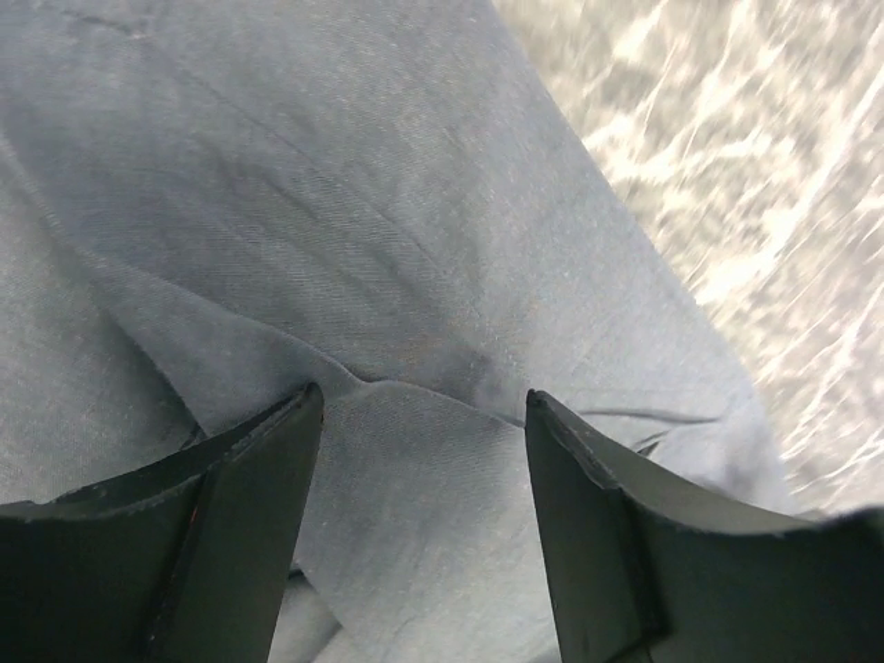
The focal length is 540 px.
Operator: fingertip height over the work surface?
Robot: 1.7 cm
